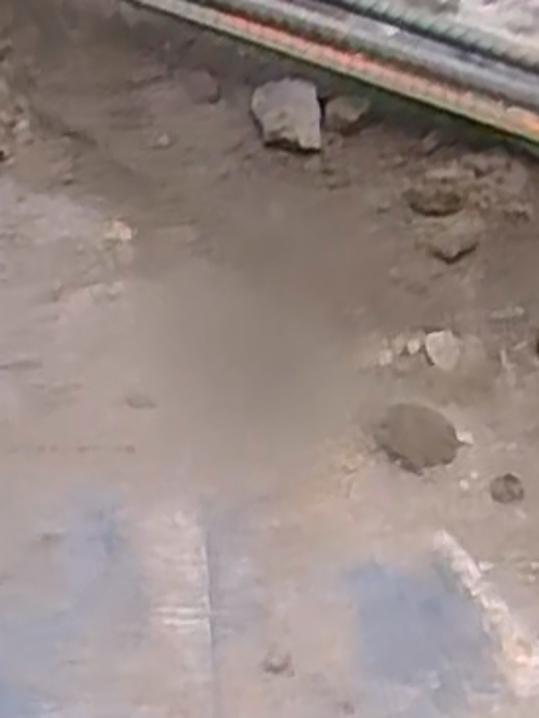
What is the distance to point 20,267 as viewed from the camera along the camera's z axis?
0.66 metres

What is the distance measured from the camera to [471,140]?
0.68 meters

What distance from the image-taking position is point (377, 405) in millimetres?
606

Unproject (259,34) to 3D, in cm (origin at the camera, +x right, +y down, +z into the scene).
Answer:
(-0.7, -17.8, 68.1)

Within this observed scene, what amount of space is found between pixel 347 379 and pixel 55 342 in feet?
0.51

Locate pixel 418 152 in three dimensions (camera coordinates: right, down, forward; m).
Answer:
(0.082, -0.114, 0.688)

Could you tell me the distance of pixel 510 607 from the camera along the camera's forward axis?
0.55 metres

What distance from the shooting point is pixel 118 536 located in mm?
553

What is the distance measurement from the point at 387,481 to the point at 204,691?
0.14 meters

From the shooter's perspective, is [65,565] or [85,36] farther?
[85,36]

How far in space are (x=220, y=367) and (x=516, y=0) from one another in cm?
31.1

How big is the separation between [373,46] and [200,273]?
0.15 metres

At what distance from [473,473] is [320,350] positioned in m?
0.10

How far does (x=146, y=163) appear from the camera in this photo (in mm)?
697

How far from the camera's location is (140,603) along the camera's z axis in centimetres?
52.9

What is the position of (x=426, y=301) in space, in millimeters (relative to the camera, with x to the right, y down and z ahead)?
(82, -29, 640)

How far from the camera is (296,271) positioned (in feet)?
2.16

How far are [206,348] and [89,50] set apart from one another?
8.89 inches

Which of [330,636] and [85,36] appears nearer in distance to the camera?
[330,636]

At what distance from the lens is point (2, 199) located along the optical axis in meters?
0.69
